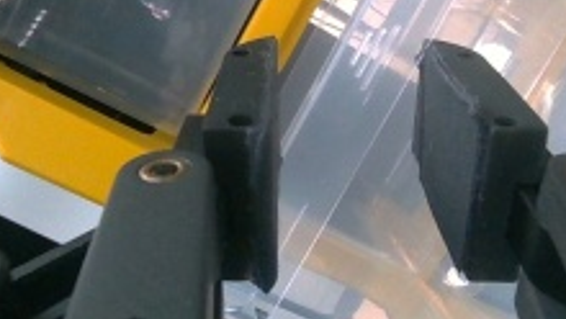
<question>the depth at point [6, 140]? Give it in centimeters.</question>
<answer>17.7</answer>
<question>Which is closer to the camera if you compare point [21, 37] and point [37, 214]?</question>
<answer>point [21, 37]</answer>
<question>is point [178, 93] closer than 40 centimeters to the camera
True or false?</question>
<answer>True</answer>
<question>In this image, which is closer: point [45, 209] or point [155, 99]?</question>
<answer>point [155, 99]</answer>
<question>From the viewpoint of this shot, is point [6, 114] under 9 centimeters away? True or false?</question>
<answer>False</answer>
